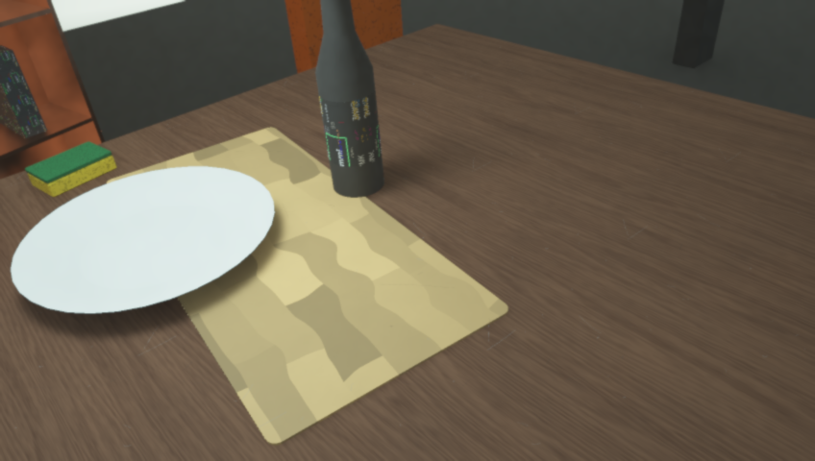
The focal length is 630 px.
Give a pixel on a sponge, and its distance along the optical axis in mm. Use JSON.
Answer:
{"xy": [71, 168], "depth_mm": 761}

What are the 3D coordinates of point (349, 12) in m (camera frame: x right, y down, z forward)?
(-0.057, -0.213, 0.611)

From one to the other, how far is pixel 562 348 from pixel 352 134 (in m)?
0.31

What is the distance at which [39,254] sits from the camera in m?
0.63

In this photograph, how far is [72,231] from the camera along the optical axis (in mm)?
666

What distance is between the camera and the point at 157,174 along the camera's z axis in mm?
737

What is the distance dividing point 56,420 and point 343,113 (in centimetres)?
37.3

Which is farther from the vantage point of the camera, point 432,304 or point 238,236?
point 238,236

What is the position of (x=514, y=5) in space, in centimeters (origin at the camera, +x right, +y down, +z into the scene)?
(72.0, -151.5, 422.5)

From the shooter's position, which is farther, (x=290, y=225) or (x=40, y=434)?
(x=290, y=225)

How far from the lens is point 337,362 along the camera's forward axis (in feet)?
1.65

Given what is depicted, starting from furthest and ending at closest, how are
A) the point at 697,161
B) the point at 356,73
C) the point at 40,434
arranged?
the point at 697,161, the point at 356,73, the point at 40,434

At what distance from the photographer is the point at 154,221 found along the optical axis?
68.6 cm

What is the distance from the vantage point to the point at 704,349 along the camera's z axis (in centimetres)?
49.1

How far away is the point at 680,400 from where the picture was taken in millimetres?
452

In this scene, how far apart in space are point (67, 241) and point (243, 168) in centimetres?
21.5

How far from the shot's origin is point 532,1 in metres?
4.27

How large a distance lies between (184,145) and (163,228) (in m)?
0.21
